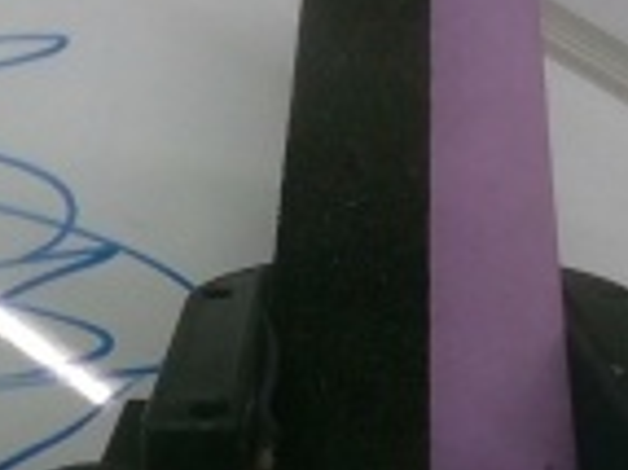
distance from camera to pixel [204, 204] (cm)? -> about 18.0 cm
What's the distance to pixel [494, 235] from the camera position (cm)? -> about 8.8 cm
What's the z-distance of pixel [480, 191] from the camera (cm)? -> about 9.0 cm
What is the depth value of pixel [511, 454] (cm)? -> about 7.9 cm
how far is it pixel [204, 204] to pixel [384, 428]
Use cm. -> about 10.6 cm
